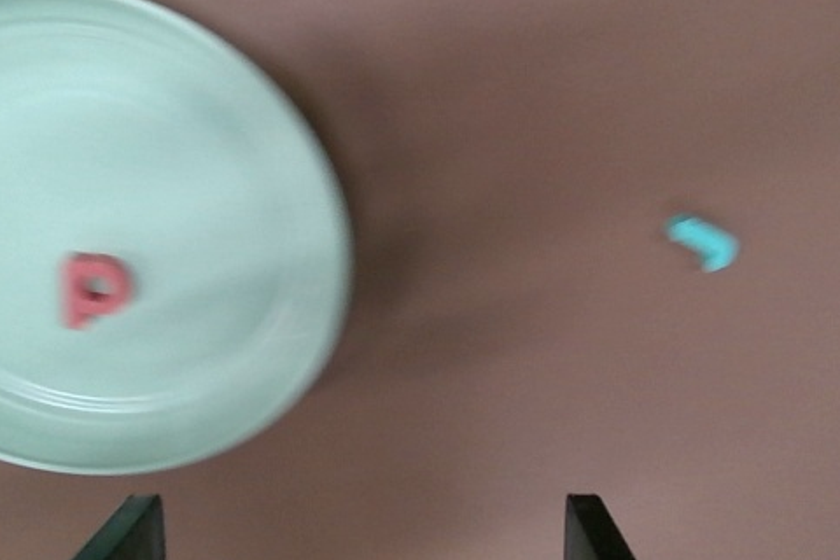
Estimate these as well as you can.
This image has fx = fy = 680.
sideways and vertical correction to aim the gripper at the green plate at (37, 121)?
5.0 inches left, 4.0 inches up

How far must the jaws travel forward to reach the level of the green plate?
3.7 inches

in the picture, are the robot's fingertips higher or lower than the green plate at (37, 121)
lower

